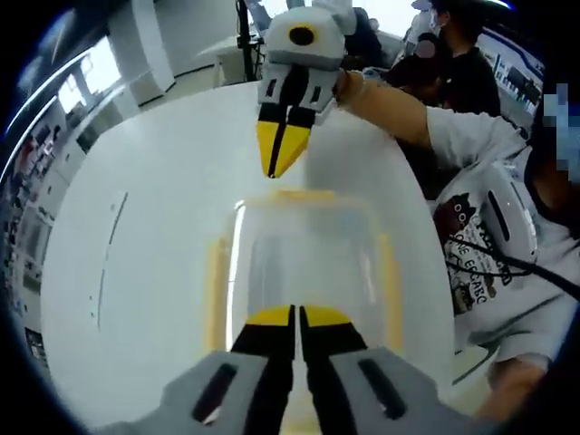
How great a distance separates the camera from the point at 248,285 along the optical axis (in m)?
0.206

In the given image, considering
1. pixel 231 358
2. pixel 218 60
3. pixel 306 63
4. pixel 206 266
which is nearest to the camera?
pixel 231 358

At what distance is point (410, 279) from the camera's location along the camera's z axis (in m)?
0.200

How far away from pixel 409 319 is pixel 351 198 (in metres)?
0.183

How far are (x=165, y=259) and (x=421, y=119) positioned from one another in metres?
0.497

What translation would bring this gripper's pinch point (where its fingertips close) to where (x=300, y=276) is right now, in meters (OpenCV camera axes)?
(0.008, 0.018, 0.086)

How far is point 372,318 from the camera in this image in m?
0.181

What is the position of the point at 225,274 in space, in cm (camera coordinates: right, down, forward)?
(-8.5, 6.9, 21.3)

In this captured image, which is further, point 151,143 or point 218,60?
point 218,60

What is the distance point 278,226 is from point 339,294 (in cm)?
11.2

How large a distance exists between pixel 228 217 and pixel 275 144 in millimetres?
136

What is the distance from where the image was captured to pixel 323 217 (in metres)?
0.248

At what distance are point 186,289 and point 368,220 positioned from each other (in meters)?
0.255

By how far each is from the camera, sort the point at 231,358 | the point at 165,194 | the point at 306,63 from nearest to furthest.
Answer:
the point at 231,358 → the point at 306,63 → the point at 165,194

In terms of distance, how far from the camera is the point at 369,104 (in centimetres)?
26.0

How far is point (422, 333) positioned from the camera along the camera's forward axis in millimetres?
162

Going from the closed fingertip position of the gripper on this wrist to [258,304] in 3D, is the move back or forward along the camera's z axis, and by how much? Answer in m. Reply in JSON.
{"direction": "forward", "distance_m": 0.070}

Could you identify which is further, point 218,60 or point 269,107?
point 218,60

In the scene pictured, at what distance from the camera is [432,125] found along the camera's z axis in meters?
0.269

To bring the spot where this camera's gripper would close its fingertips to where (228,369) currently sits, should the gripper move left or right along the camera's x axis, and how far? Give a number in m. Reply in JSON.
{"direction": "left", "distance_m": 0.019}

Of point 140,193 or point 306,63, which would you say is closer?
point 306,63

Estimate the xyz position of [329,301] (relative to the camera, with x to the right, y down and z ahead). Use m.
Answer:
(0.037, 0.093, 0.194)

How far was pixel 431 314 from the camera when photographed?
174mm

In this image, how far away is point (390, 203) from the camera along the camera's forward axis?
25.7cm

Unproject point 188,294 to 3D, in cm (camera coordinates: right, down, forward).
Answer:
(-13.3, 9.7, 19.8)

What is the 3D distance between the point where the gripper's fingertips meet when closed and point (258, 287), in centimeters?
9.4

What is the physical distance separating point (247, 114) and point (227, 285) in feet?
1.203
